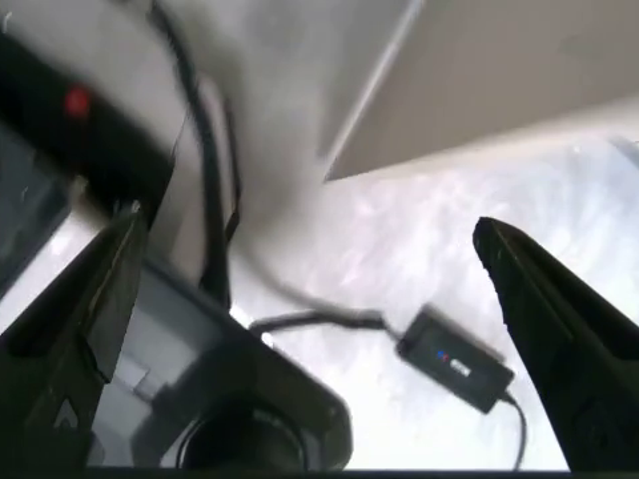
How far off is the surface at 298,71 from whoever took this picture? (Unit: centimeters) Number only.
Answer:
77.4
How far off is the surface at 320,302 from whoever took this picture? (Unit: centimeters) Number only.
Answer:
82.6
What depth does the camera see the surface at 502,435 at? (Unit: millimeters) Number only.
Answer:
912
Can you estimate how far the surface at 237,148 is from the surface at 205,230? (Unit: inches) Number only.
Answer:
10.3
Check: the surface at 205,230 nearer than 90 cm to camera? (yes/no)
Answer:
Yes.
